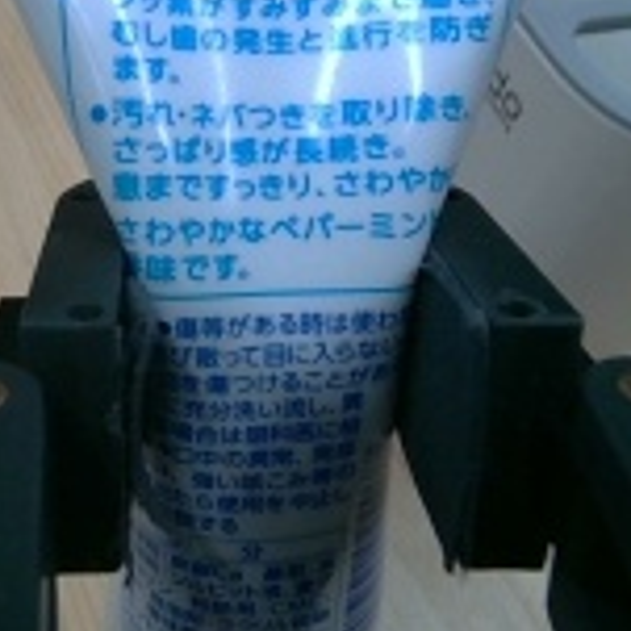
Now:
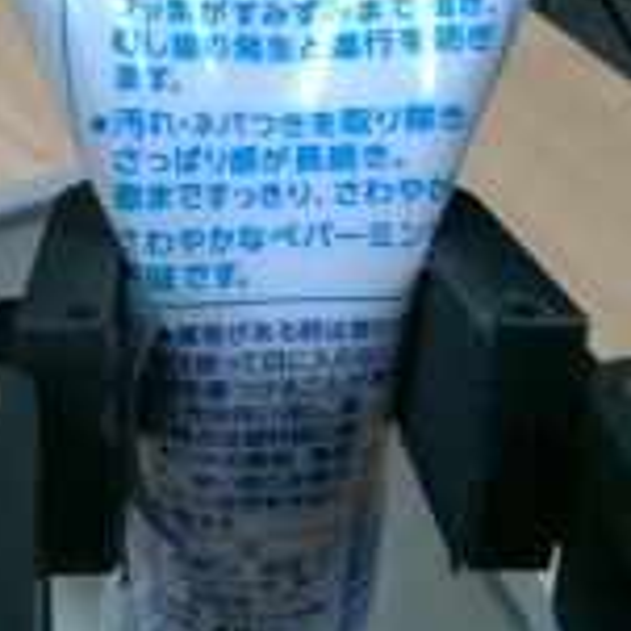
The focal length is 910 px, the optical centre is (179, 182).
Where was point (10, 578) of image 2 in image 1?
on the gripper
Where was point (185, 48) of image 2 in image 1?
moved
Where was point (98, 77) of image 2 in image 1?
moved
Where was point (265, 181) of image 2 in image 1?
moved
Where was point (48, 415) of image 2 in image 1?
on the gripper
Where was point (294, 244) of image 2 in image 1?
moved
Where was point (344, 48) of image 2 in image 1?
moved
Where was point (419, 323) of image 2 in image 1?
on the gripper
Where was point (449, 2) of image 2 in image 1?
moved
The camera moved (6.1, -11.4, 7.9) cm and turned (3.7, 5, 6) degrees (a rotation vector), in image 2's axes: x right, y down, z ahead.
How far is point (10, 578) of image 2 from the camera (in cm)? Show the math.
Match in image 1: it moves with the camera, so can't triangulate
Depth by eye ~ 5.3 cm
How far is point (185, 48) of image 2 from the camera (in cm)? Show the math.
Match in image 1: it moved, so can't triangulate
Depth by eye ~ 7.9 cm
